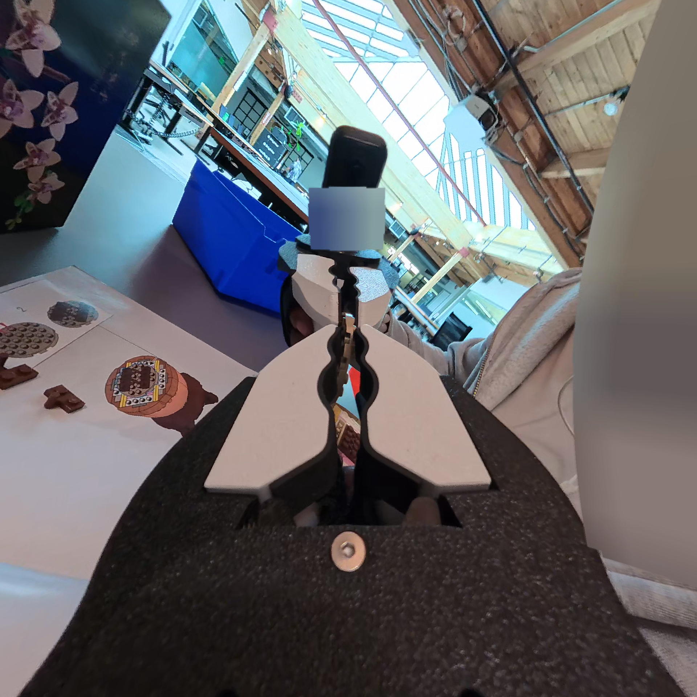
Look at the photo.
[INFO] the blue bin @ (x=230, y=249) z distance from camera: 36 cm.
[INFO] depth of the point at (x=25, y=207): 21 cm.
[INFO] straight-line distance the instruction booklet @ (x=124, y=445) to the blue bin @ (x=230, y=249): 26 cm.
